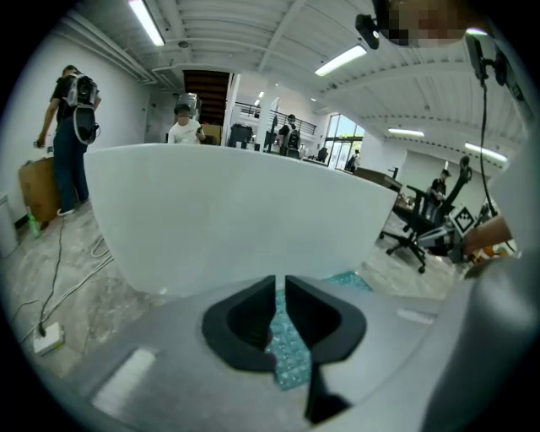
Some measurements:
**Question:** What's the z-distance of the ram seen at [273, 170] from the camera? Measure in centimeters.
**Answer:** I'd need a view that shows the ram, and this one doesn't.

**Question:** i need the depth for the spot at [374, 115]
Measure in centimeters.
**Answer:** 279.8 cm.

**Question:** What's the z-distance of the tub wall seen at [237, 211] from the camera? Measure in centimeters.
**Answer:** 34.0 cm.

